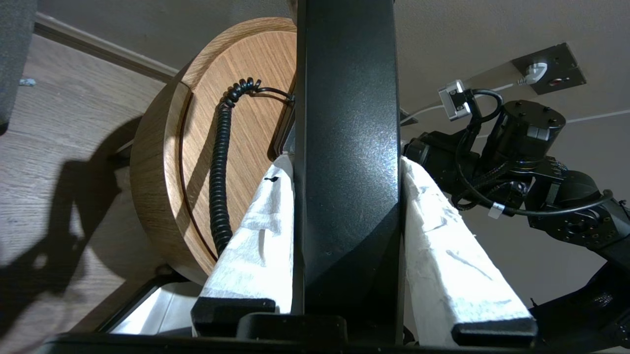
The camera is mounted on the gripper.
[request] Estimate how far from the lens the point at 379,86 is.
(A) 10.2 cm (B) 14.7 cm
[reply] (A)
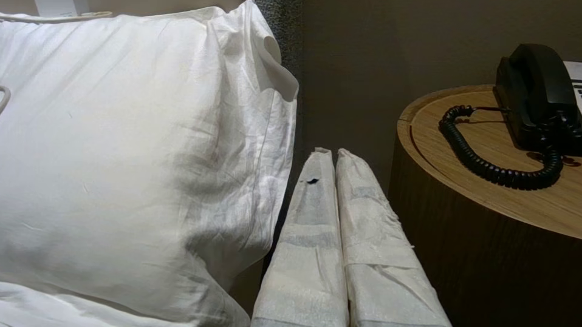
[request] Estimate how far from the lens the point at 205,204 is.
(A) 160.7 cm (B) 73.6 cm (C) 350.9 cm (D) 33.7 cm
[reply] (D)
